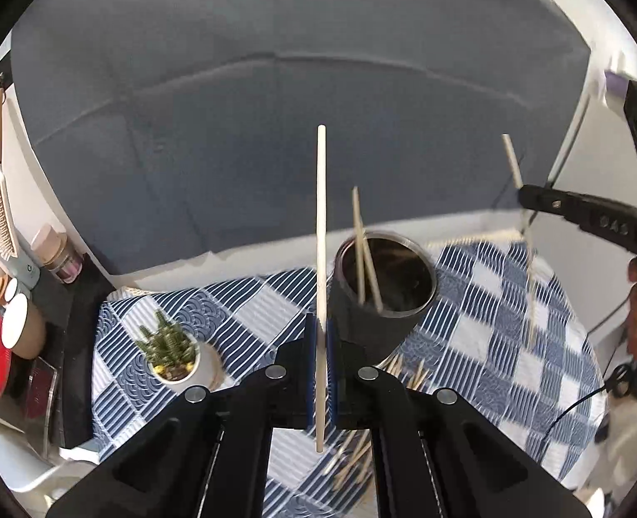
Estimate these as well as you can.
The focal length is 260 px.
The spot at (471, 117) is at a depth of 33 centimetres.
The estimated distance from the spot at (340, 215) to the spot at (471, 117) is 30 centimetres.
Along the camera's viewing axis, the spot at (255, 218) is 39 centimetres out.
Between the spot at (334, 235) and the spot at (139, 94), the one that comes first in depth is the spot at (139, 94).
